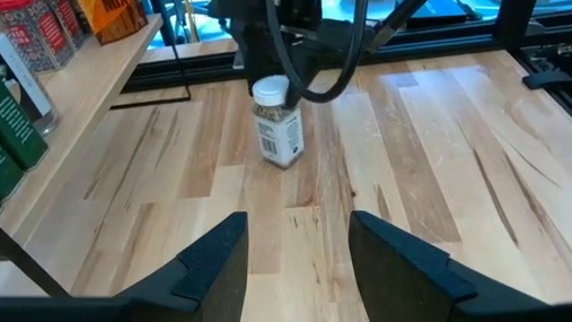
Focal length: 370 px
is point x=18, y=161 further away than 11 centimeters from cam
yes

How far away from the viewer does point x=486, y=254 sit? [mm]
348 millimeters

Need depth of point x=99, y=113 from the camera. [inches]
13.3 inches

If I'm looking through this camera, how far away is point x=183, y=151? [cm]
51.6 centimeters

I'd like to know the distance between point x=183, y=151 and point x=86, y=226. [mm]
161 millimeters

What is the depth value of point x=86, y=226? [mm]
427 millimeters

